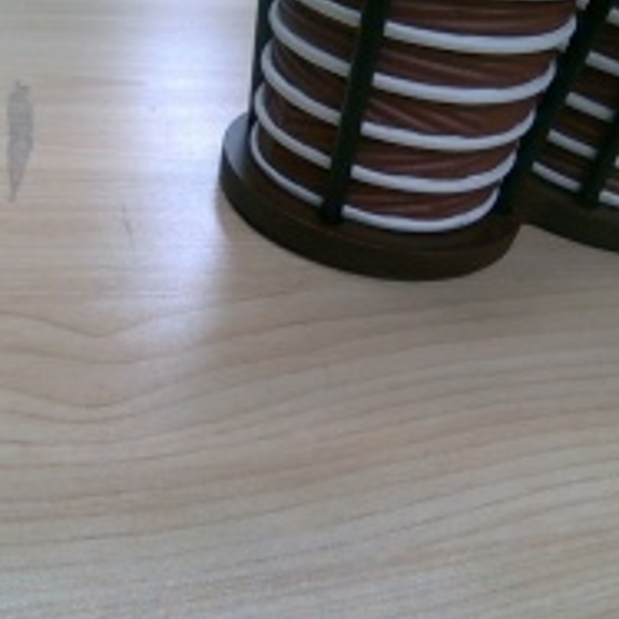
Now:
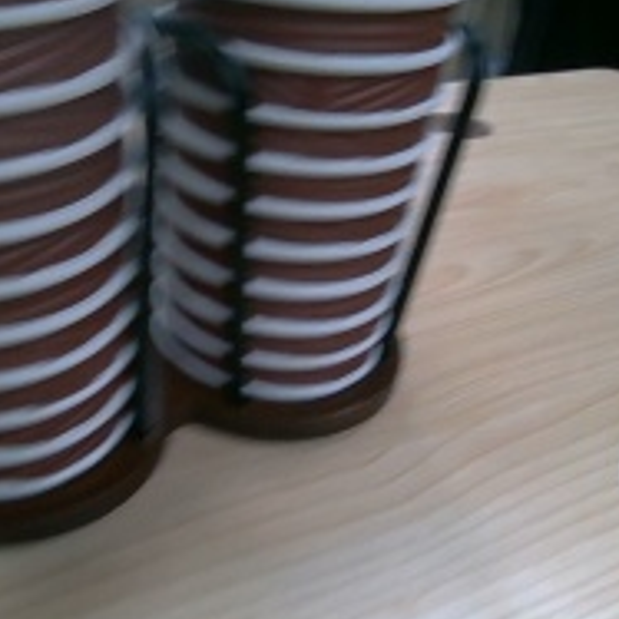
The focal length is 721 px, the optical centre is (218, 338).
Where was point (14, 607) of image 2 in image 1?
[408, 322]
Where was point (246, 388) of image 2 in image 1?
[602, 194]
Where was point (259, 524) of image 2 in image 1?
[616, 309]
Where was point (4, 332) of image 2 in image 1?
[489, 42]
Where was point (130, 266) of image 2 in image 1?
[576, 21]
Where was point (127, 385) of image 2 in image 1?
[515, 154]
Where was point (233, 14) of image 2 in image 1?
out of view
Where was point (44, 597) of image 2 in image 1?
[433, 321]
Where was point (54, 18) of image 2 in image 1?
out of view
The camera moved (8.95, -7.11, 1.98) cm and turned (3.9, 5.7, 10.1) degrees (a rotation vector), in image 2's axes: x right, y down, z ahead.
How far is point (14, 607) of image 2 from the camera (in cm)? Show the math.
Same point in image 1: (408, 322)
Lens distortion: small
Corrected for the turn = (408, 322) rotated by (-3.9, -5.7, -10.1) degrees = (332, 345)
Shift in x = 332 - 14 = 318 px
Pixels from centre = 332 - 218 = 114 px
Depth = (focal length * move right - pixels from centre * move ahead) / shift = (721 * 8.95 - 114 * 1.98) / 318 = (6452.95 - 225.72) / 318 = 6227.23 / 318 = 19.6 cm
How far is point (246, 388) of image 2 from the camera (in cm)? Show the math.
Same point in image 1: (602, 194)
Lens distortion: small
Corrected for the turn = (602, 194) rotated by (-3.9, -5.7, -10.1) degrees = (485, 194)
Shift in x = 485 - 246 = 239 px
Pixels from centre = 485 - 218 = 267 px
Depth = (focal length * move right - pixels from centre * move ahead) / shift = (721 * 8.95 - 267 * 1.98) / 239 = (6452.95 - 528.66) / 239 = 5924.29 / 239 = 24.8 cm
